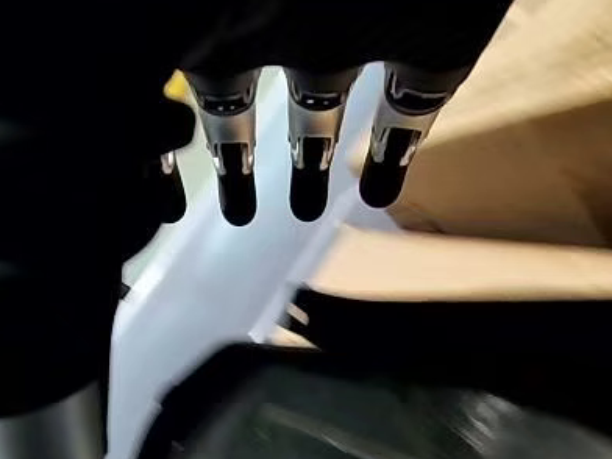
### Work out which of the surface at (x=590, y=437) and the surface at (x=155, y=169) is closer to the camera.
The surface at (x=155, y=169) is closest.

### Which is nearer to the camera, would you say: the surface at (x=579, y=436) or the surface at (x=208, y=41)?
The surface at (x=208, y=41) is nearer.

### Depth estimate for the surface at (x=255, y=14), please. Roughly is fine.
Somewhere near 0.07 m.

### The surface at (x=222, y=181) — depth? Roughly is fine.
Close to 0.17 m.

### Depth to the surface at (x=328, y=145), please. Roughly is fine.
0.16 m, roughly.

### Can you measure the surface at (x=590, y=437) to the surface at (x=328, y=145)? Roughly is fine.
Estimated: 0.13 m.

